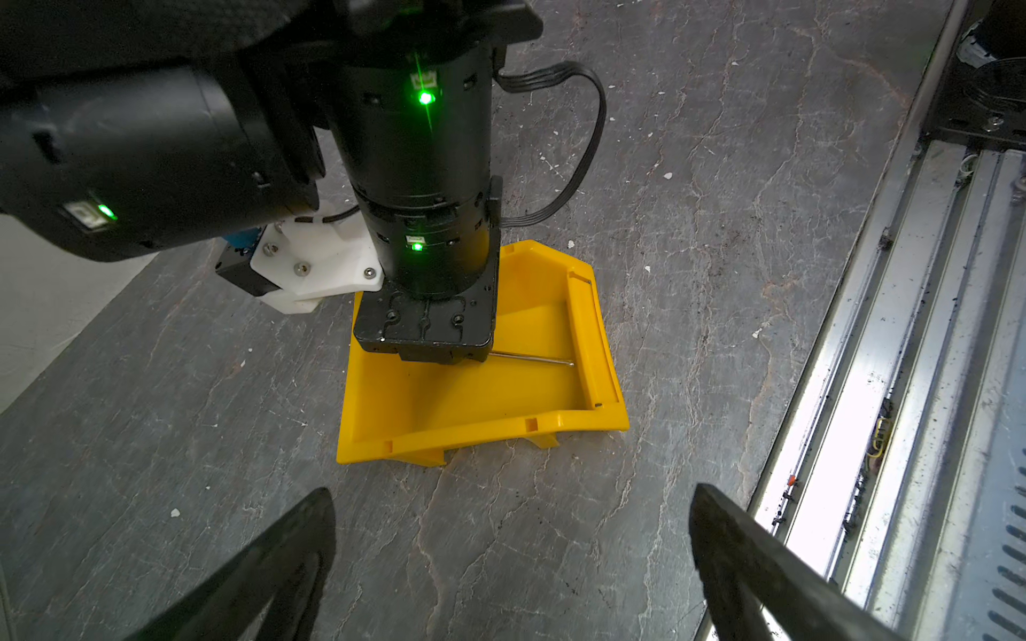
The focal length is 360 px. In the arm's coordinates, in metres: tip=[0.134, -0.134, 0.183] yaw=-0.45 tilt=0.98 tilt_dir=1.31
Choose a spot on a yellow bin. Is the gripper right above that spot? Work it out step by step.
Yellow bin: at (418, 410)
Spot straight below the gripper: (577, 514)
Gap right in the image ~ -0.129 m
Gap up in the image ~ 0.076 m
Image right, in the arm's axes = (cos(yaw), sin(yaw)) = (cos(-0.45), sin(-0.45)) = (0.900, -0.435)
Image up, in the arm's axes = (-sin(yaw), cos(yaw)) = (0.435, 0.900)
Move = gap right * image right + gap up * image up = -0.129 * (0.900, -0.435) + 0.076 * (0.435, 0.900) = (-0.083, 0.125) m
New position = tip + move = (0.134, -0.134) + (-0.083, 0.125) = (0.051, -0.009) m
Distance to move = sqrt((-0.083)**2 + 0.125**2) = 0.150 m
Lined up (within 0.02 m)? 0.150 >= 0.02, so no
